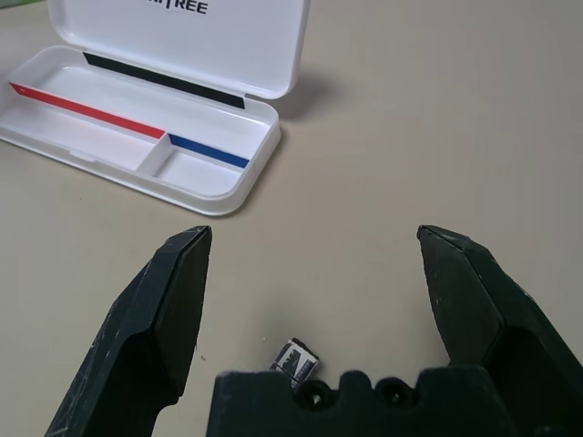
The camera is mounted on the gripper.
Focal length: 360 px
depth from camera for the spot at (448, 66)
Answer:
29.9 centimetres
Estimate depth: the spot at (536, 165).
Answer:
23.8 centimetres
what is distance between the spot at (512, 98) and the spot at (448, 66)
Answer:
5.8 centimetres
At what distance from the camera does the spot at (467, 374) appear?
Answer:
6.0 centimetres
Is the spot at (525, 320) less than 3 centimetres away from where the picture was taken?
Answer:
no
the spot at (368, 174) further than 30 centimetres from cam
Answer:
no
